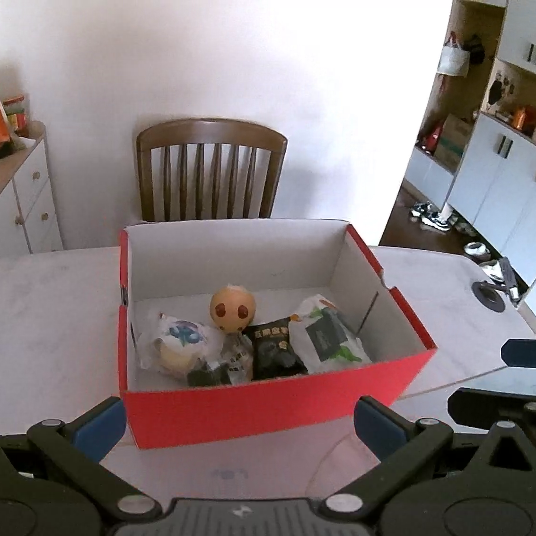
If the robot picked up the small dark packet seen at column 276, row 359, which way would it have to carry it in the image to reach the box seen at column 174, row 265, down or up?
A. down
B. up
B
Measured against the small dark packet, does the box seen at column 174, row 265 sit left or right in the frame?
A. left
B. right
A
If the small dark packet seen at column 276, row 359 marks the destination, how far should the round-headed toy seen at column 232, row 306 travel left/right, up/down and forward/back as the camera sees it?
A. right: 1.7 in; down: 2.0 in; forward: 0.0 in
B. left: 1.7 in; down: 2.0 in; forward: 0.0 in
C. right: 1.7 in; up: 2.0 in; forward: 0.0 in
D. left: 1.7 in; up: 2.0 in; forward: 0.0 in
A
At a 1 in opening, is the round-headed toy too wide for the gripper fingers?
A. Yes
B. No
A
